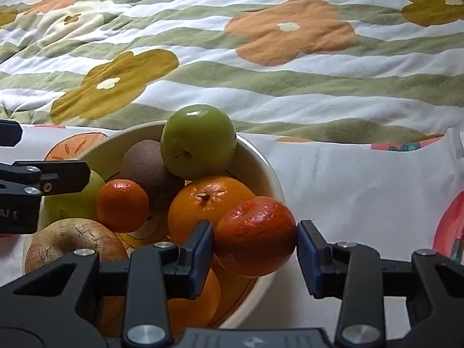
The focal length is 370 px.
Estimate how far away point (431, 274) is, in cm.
7.7
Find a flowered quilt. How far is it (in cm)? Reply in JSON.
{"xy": [327, 45], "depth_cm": 72.1}
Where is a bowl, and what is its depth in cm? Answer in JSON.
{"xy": [242, 295], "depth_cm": 20.5}
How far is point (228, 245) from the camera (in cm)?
12.6
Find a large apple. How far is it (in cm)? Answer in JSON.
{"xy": [199, 136], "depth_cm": 23.9}
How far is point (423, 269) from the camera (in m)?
0.08
